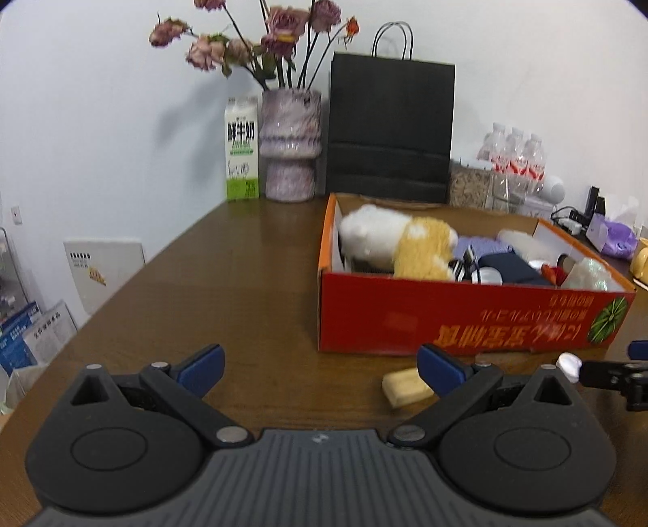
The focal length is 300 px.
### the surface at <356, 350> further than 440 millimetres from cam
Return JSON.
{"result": false}

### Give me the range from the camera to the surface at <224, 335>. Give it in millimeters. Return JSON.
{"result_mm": 244}

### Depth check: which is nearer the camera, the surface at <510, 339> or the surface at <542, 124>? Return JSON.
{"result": "surface at <510, 339>"}

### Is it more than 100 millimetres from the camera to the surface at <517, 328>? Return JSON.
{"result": true}

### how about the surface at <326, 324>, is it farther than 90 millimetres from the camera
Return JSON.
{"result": true}

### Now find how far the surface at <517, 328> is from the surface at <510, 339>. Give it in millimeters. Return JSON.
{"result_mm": 13}

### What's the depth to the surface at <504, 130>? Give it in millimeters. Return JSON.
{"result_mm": 575}

